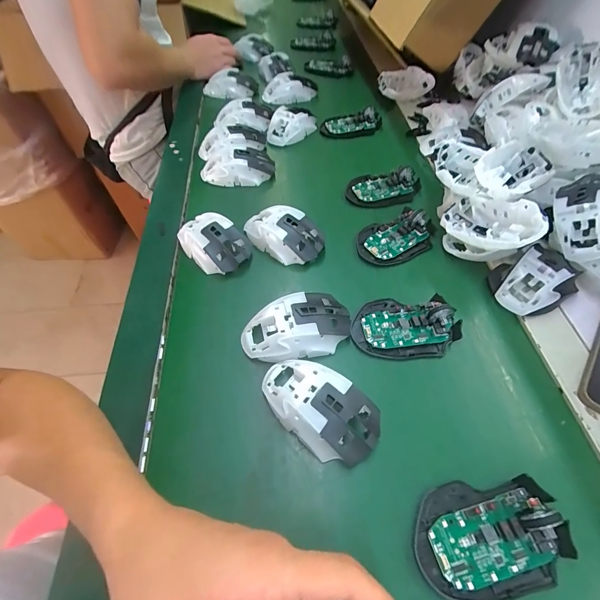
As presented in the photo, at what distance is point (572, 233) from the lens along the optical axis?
372 mm

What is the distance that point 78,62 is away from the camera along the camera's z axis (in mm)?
640

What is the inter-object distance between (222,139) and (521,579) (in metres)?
0.64

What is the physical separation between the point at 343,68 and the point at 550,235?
591 mm

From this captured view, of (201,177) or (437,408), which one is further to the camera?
(201,177)

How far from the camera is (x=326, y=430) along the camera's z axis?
0.894 feet

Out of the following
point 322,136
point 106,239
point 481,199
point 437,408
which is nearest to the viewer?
point 437,408

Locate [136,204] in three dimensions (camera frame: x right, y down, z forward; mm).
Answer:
(-690, -405, 1370)

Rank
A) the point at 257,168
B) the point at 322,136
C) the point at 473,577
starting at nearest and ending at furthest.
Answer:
the point at 473,577 → the point at 257,168 → the point at 322,136

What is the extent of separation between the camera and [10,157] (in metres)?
0.99

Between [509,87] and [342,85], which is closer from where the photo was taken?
[509,87]

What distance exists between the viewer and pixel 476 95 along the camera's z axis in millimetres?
634

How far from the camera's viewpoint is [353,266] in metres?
0.41

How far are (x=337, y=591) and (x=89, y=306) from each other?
5.056ft

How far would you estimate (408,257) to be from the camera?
16.56 inches

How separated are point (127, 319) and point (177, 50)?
1.824 ft

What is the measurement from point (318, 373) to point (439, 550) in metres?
0.16

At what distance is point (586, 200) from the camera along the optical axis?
362mm

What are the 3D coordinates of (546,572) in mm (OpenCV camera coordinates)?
(181, 200, 238)

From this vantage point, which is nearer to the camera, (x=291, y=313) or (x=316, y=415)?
(x=316, y=415)

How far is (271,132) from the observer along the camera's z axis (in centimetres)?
58.2

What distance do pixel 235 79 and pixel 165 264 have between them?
0.47m

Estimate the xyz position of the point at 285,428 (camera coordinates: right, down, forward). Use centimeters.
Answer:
(-1.3, 11.9, 30.1)
